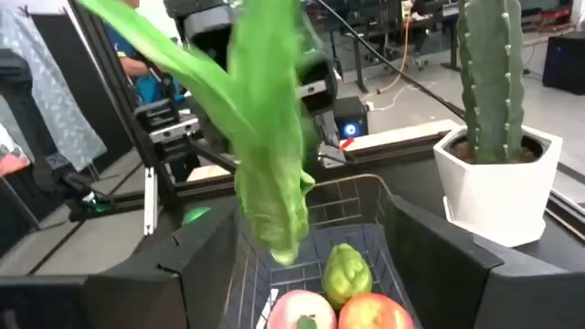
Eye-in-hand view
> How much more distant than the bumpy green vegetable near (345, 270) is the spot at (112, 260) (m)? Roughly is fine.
Compared with the bumpy green vegetable near (345, 270), the spot at (112, 260) is farther from the lens by 1.6 m.
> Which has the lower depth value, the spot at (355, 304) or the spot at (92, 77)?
From the camera's viewpoint, the closer of the spot at (355, 304) and the spot at (92, 77) is the spot at (355, 304).
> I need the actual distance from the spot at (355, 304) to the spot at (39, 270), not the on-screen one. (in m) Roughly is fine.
A straight line from the spot at (355, 304) to the spot at (39, 270) would be 2.6 m long.
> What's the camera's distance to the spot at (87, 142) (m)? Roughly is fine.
The image puts the spot at (87, 142) at a depth of 3.0 m.
